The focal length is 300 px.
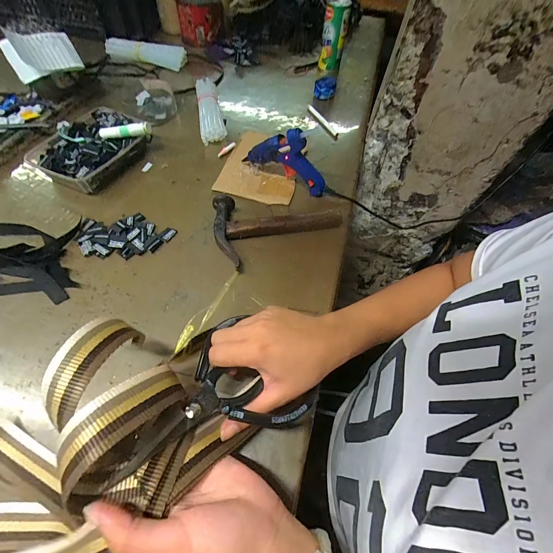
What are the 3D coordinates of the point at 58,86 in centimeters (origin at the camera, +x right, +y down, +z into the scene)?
(-41.4, -36.1, 56.8)

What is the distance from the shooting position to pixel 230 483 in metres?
0.216

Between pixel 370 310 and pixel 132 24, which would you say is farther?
pixel 132 24

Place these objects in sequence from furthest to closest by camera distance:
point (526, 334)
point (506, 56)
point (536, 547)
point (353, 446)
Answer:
point (506, 56) → point (353, 446) → point (526, 334) → point (536, 547)

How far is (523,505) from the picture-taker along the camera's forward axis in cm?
14.3

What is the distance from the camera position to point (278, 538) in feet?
0.636

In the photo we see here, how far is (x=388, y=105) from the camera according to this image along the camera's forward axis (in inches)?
18.65

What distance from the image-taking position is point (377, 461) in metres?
0.236

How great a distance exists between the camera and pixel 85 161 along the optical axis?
1.533 ft

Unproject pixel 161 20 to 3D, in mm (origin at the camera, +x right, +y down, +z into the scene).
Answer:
(-321, -714, 833)

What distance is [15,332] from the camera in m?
0.342

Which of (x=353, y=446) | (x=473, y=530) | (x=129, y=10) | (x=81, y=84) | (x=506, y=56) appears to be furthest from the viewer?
(x=129, y=10)

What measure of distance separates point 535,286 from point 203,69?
2.734 ft

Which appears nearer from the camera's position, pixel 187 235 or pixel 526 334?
pixel 526 334

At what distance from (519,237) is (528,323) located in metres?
0.123

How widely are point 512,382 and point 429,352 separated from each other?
6.2cm

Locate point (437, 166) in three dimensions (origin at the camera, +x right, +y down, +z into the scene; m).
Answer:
(0.258, -0.177, 0.479)

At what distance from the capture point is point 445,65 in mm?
378

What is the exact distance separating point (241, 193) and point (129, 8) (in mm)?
668

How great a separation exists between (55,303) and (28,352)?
60 mm

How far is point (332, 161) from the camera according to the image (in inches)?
23.23

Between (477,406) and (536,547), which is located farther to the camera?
(477,406)

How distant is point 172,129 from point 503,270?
56.8 cm
